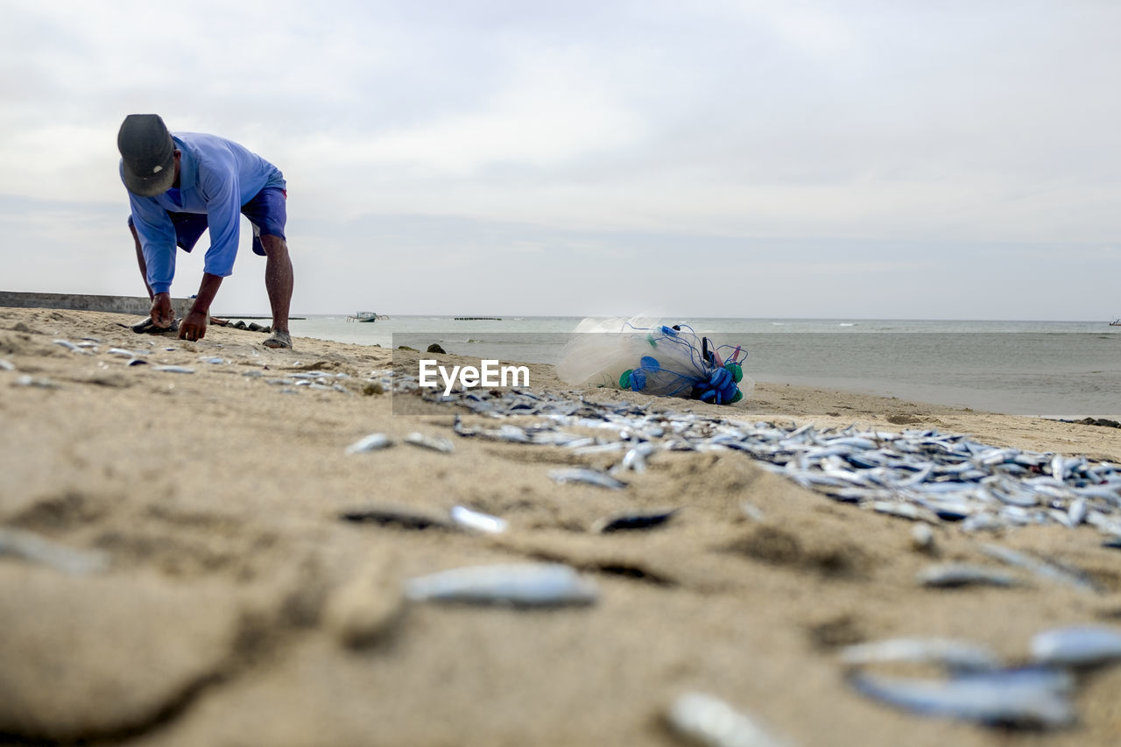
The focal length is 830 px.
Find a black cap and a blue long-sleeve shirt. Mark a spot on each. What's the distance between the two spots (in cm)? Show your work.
Black cap: pixel (146, 155), depth ≈ 246.6 cm
Blue long-sleeve shirt: pixel (202, 193), depth ≈ 267.7 cm
Gap in the image plane ≈ 10.1 cm
Depth gap = 267.7 - 246.6 = 21.1 cm
Straight-line distance = sqrt(gap in the image plane^2 + depth gap^2) = sqrt(10.1^2 + 21.1^2) = 23.4 cm
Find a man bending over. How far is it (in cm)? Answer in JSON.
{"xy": [200, 204], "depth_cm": 277.8}
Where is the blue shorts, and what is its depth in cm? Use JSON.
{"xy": [252, 210], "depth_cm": 301.4}
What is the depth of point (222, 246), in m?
2.669
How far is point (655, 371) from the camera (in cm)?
299.4
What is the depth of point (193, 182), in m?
2.667
